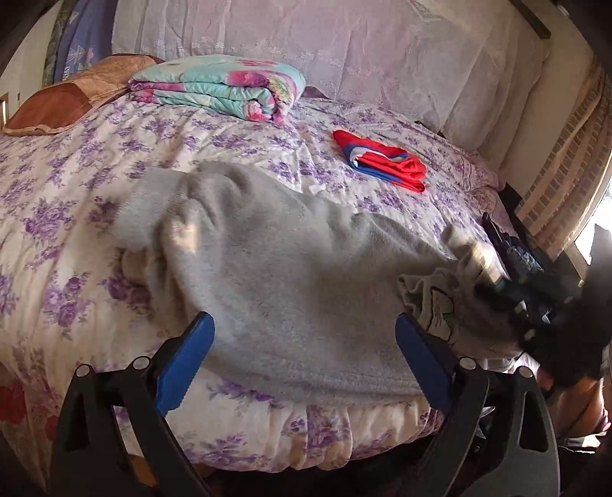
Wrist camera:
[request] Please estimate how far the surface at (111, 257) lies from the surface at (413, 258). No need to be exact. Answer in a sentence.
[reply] The distance of the surface at (111, 257) from the surface at (413, 258) is about 295 millimetres.
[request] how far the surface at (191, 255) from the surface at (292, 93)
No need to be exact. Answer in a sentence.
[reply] The direct distance between the surface at (191, 255) and the surface at (292, 93) works out to 545 millimetres.
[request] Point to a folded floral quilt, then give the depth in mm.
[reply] (222, 86), 414 millimetres
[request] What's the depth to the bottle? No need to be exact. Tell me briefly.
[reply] There isn't a bottle in this view.
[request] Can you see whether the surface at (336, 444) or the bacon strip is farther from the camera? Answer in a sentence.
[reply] I can't tell, because I don't see any bacon strip.
